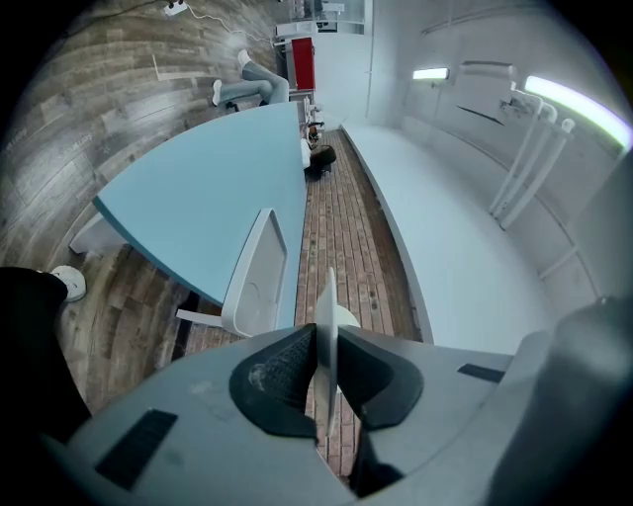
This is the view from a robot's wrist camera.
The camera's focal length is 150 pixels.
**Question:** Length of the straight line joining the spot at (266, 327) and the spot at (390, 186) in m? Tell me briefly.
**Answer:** Somewhere around 1.47 m.

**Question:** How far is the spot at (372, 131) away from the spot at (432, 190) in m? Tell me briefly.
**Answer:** approx 2.67 m

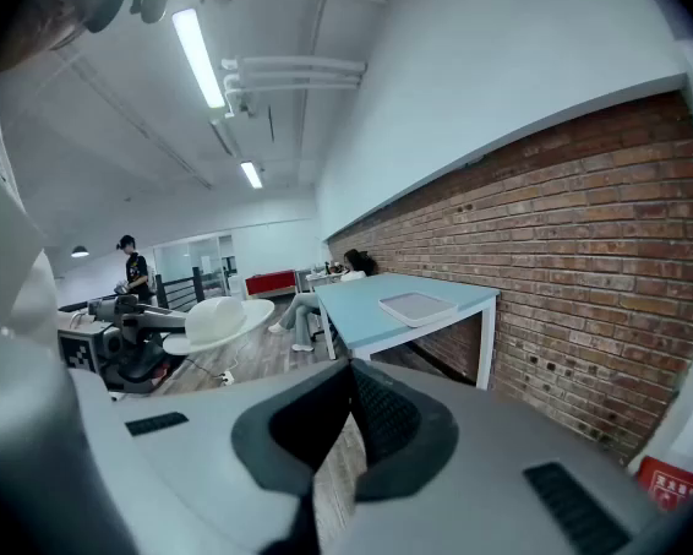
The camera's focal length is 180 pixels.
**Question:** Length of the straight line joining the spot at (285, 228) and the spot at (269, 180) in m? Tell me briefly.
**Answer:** Somewhere around 1.38 m.

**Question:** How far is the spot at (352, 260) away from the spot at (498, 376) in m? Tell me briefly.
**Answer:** approx 1.72 m

